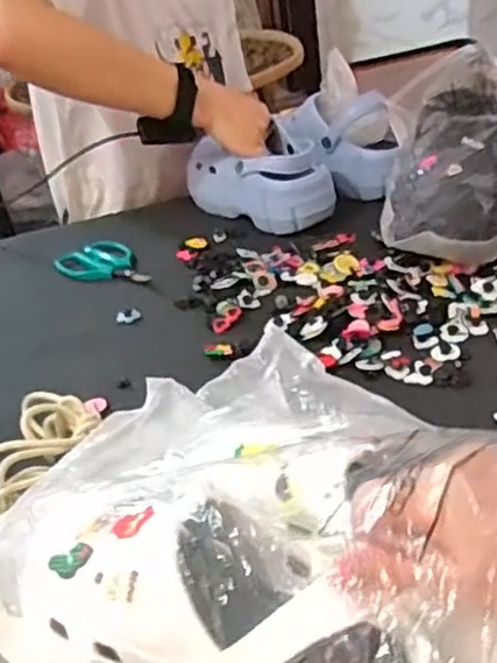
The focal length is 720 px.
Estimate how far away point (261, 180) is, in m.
0.91
